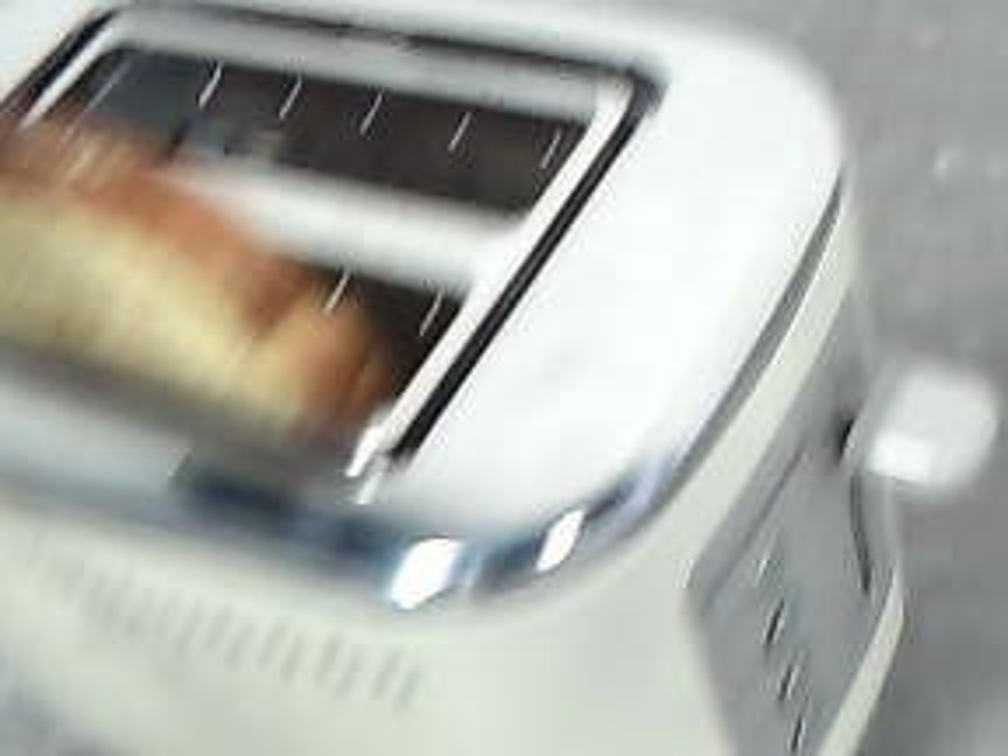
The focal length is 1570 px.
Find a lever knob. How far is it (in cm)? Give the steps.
Position in the image: (929, 421)
Edges: (874, 402), (988, 455)
Apparent size = √((988 - 874)² + (455 - 402)²) = 126 px
Physical size ≈ 2.6 cm
Depth = focal length × physical size / apparent size = 1570 × 2.6 / 126 = 32.4 cm
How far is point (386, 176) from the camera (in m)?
0.34
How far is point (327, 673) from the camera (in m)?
0.31
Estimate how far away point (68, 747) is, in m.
0.49
